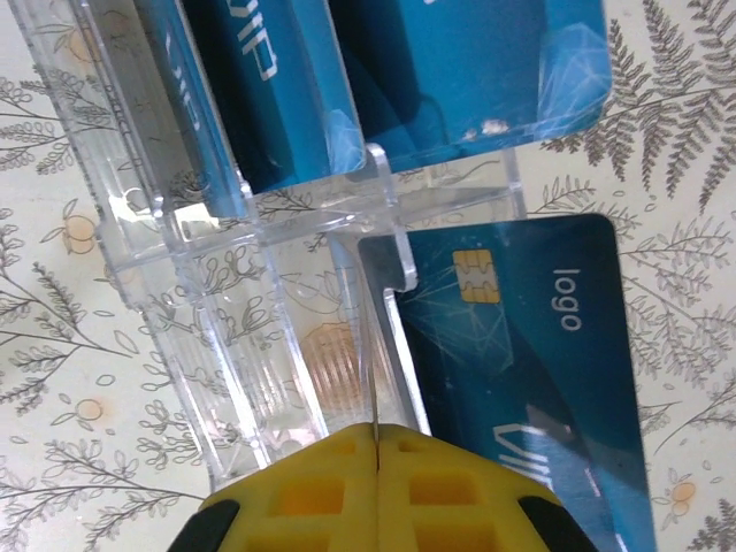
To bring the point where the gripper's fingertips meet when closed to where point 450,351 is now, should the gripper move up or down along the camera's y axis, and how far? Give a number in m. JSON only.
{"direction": "up", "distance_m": 0.019}

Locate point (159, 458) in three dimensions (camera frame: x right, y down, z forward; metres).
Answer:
(-0.085, 0.073, 0.179)

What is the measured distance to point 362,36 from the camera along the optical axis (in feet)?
0.261

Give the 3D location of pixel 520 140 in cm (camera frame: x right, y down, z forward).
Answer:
(2.3, -2.1, 6.9)

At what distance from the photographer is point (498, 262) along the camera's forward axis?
0.082m

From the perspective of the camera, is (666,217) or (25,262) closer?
(25,262)

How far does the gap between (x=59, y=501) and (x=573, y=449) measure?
0.637 feet

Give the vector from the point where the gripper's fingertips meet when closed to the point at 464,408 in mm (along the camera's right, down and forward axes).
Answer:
(20, -5, 9)

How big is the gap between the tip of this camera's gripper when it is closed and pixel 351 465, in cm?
2.1

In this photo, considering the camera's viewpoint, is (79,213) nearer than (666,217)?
Yes

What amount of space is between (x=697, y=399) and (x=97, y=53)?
0.957 feet

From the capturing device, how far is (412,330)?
104 mm

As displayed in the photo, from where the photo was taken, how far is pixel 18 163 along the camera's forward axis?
0.149 m

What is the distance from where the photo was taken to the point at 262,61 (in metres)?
0.088

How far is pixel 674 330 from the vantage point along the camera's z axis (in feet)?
0.678

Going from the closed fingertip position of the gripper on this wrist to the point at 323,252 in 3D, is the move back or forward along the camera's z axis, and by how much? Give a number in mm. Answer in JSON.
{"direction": "forward", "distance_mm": 73}

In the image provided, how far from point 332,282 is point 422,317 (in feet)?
0.236

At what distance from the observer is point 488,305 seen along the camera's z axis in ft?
0.285

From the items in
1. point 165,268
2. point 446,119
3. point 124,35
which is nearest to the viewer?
point 446,119

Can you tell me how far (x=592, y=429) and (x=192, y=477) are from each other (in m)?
0.162

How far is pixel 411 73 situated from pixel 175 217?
111 millimetres

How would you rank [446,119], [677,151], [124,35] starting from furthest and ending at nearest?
[677,151], [124,35], [446,119]

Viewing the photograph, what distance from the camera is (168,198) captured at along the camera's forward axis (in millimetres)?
152

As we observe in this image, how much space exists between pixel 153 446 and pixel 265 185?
0.131 m

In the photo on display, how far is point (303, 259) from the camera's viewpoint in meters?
0.167

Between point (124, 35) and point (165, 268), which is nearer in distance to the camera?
point (124, 35)

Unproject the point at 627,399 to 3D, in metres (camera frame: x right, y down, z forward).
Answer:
(0.043, 0.021, 0.075)
